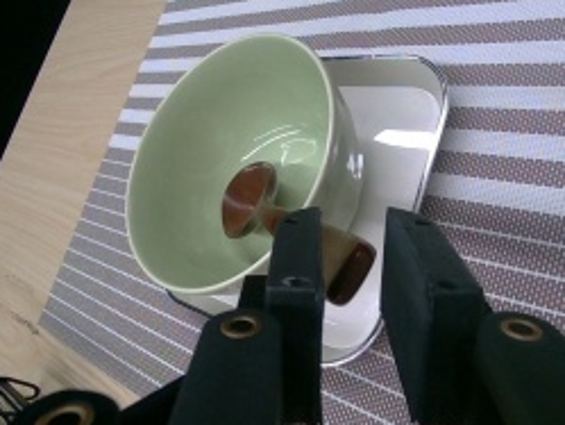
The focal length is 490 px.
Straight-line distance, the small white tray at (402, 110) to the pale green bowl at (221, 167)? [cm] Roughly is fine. My estimate is 10 centimeters.
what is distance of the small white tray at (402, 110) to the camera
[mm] Close to 243 millimeters.
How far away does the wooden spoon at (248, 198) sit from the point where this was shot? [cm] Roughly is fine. The camera is 24 centimeters from the wooden spoon at (248, 198).
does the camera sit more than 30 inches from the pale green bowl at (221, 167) Nope.
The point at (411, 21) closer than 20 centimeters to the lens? Nope.
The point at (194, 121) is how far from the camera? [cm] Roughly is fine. I'd say 26 centimeters.
